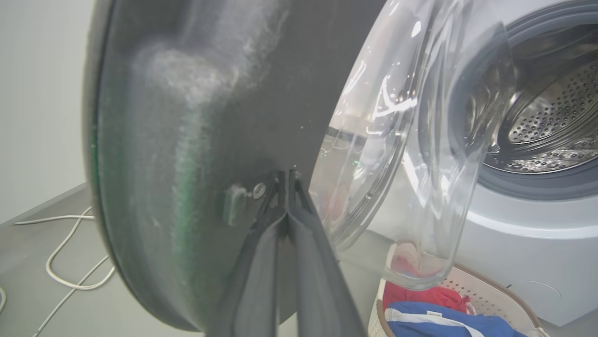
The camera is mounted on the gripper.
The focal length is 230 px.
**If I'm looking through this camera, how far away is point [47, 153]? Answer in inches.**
23.6

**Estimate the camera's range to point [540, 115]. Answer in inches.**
25.7

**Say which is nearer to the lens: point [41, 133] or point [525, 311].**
point [525, 311]

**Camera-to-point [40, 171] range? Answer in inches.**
23.5

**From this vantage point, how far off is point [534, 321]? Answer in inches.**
15.8

